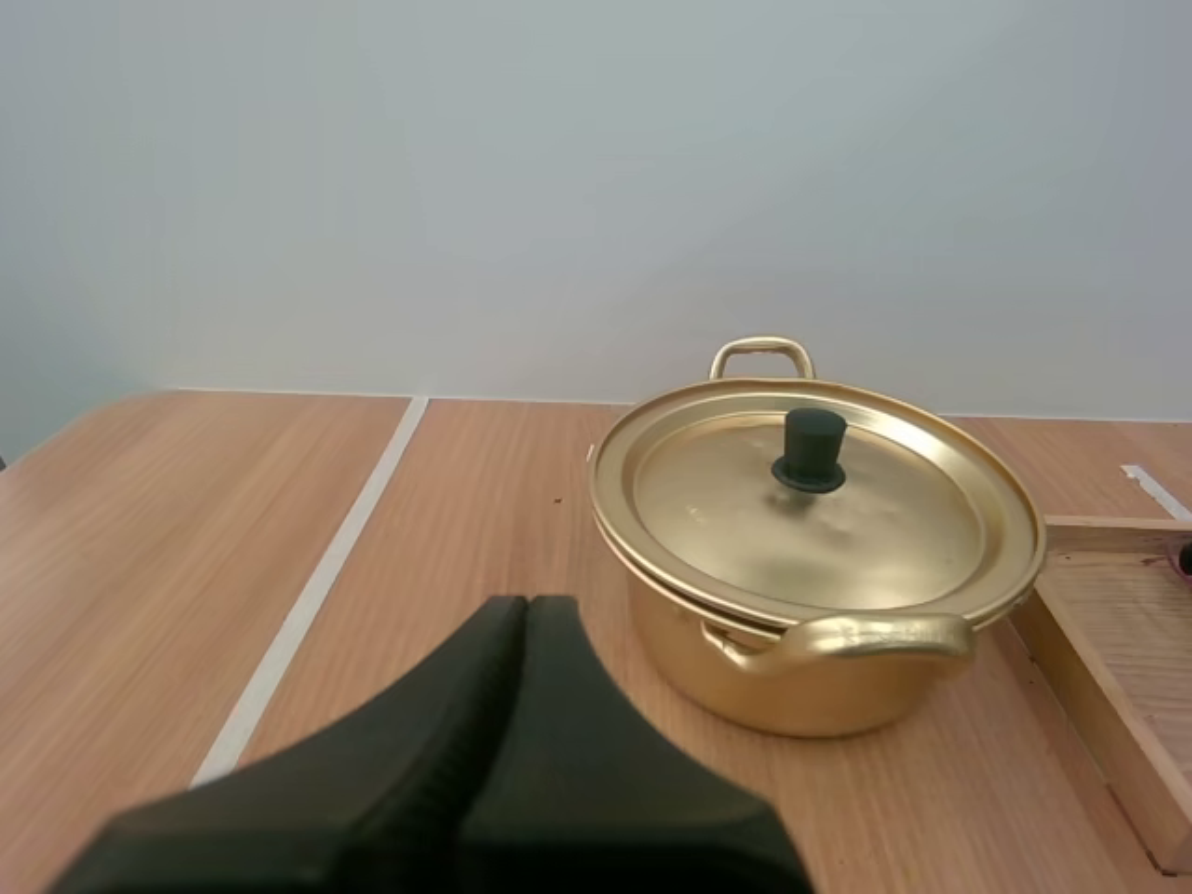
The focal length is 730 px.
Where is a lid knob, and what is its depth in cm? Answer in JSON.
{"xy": [809, 466], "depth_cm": 27.1}
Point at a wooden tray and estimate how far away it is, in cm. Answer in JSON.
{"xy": [1103, 624], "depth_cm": 30.9}
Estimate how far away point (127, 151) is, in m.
0.429
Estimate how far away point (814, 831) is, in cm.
23.8
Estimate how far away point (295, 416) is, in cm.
47.9
